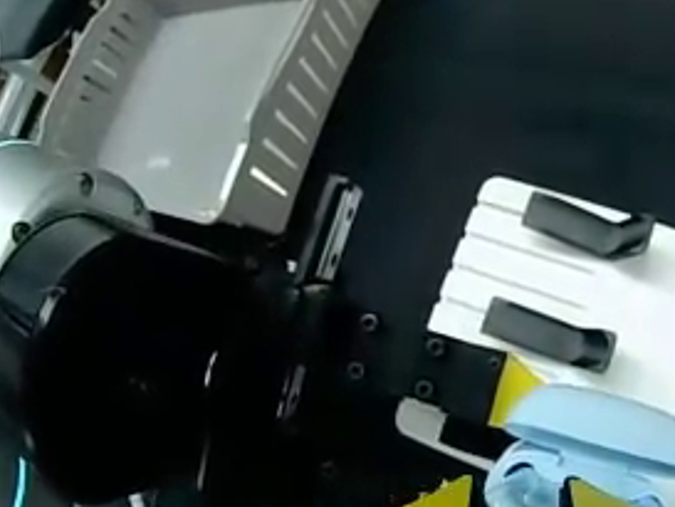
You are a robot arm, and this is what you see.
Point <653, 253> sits 24 cm from the camera.
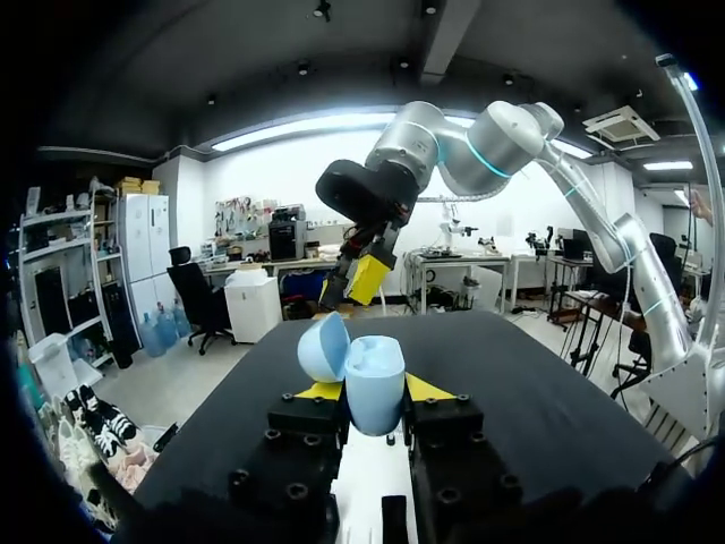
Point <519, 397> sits 31 cm from the camera.
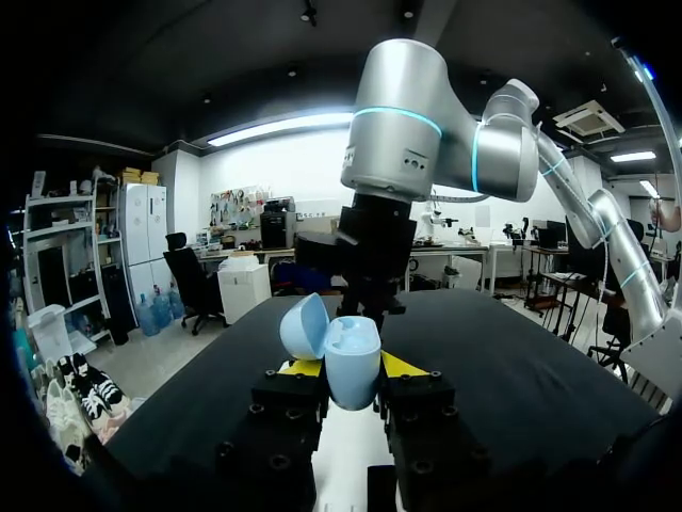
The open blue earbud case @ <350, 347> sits 10 cm from the camera.
